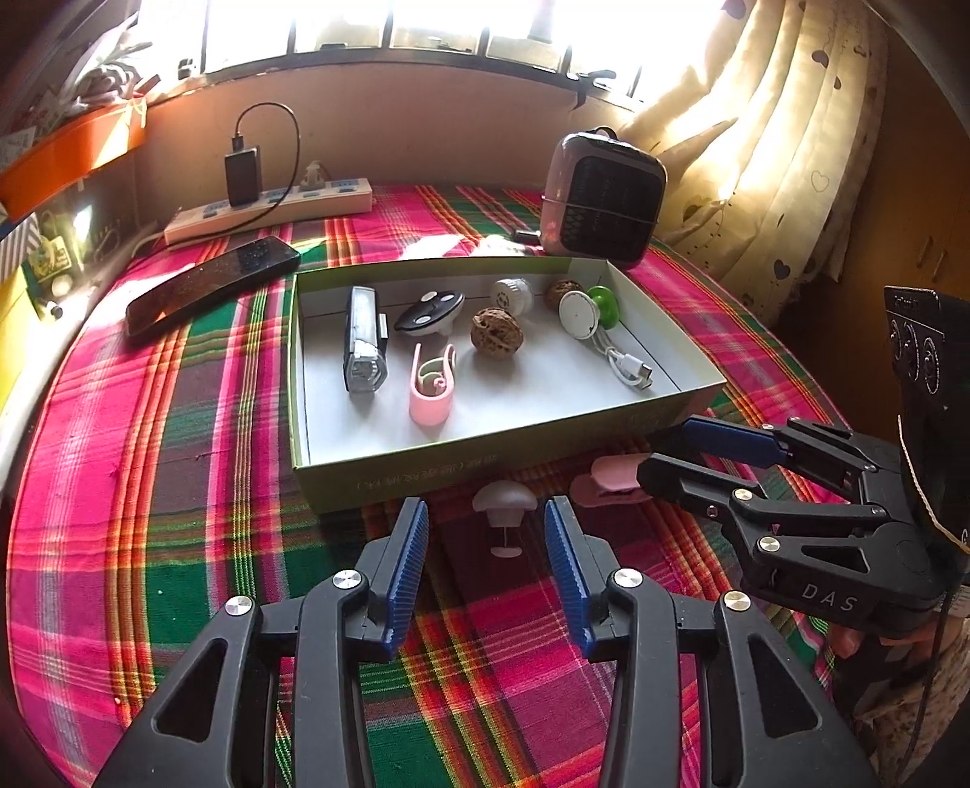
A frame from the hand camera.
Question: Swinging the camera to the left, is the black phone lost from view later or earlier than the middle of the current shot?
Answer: Later

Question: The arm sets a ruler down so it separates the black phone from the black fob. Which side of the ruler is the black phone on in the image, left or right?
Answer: Left

